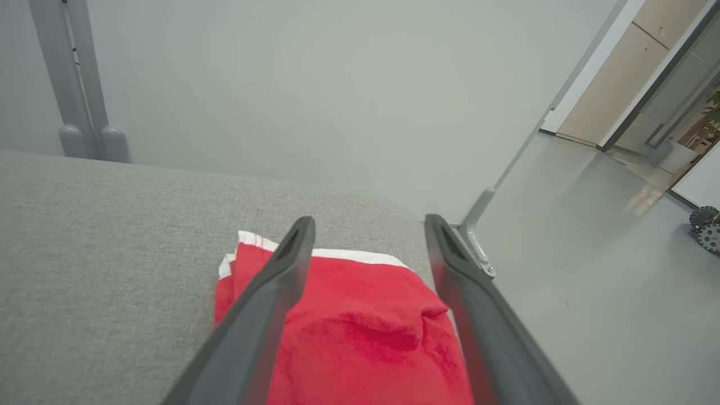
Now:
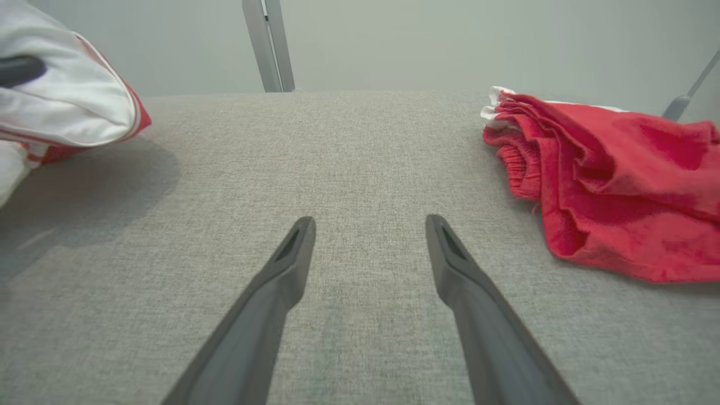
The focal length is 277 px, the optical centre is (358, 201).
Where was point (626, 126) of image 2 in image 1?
[324, 329]
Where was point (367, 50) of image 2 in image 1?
[206, 104]
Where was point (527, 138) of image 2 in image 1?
hidden
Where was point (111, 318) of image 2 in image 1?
out of view
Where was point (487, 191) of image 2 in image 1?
hidden
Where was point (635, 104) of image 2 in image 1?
[455, 190]
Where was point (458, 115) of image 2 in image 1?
[228, 236]
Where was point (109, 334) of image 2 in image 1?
out of view
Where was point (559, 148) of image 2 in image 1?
hidden
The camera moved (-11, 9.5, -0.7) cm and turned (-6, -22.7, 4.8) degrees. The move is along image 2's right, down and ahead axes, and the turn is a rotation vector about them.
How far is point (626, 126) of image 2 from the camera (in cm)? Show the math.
Match in image 1: (324, 329)
Lens distortion: too large to triangulate
Depth: about 15.5 cm
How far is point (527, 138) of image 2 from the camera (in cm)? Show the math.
Match in image 1: hidden, so can't triangulate
Depth: about 16.5 cm
